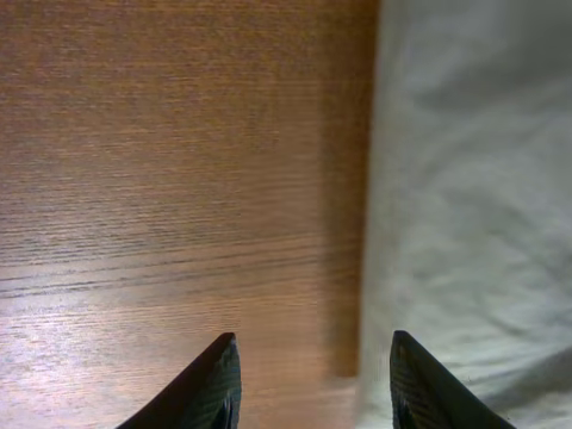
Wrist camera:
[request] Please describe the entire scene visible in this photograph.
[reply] A brown surface with visible wood grain fills the left and centre of the view, and a piece of greyish cloth lies along the right side. Two dark gripper fingertips extend into the frame from the bottom edge. Part of the image is slightly blurred.
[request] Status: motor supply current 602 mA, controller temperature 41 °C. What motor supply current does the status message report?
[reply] 602 mA
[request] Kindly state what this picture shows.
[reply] The picture shows a grey cloth lying on a brown wood-grain surface, with the two dark fingers of a gripper at the bottom edge.
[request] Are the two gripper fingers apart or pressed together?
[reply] The two gripper fingers are apart.
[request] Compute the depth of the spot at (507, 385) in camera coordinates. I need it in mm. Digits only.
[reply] 289
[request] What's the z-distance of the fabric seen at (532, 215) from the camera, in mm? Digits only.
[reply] 223
